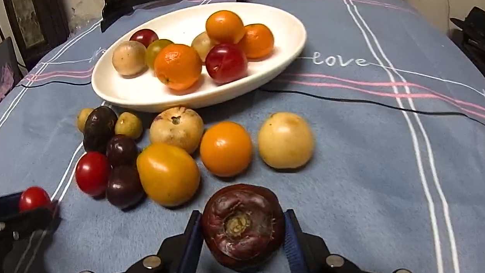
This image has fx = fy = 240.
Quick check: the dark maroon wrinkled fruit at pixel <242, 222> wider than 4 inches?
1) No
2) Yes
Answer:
1)
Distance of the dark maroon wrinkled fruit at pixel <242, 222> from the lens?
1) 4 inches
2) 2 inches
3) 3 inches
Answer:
1)
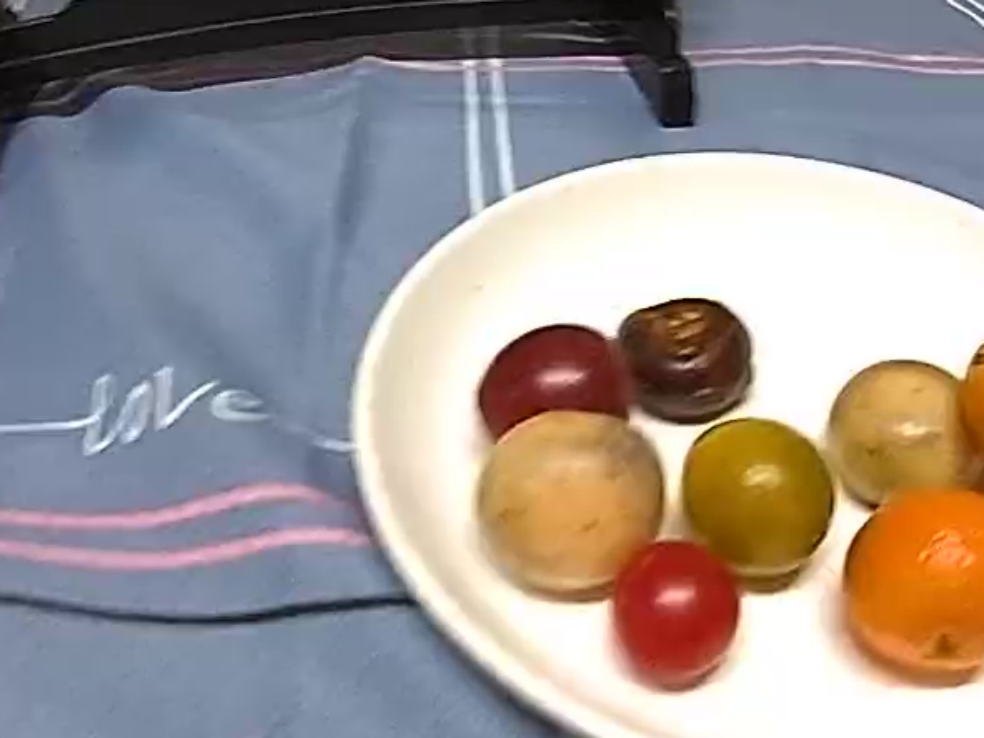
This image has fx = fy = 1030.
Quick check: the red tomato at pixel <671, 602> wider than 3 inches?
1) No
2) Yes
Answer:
1)
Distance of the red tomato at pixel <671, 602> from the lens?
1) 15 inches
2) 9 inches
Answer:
2)
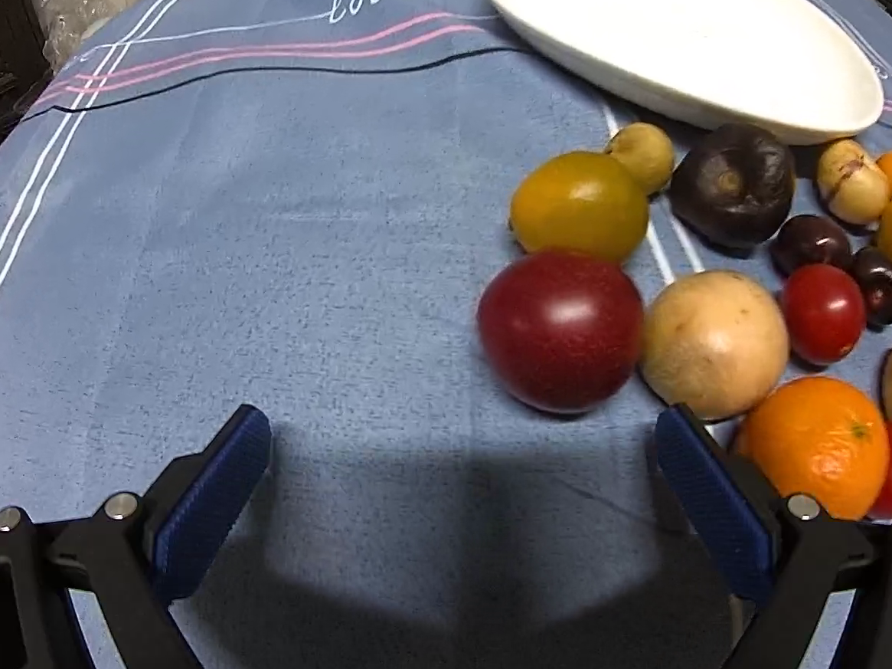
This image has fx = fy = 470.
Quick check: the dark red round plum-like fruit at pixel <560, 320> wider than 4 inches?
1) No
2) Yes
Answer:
1)
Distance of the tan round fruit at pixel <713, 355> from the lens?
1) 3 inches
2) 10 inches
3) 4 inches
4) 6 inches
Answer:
3)
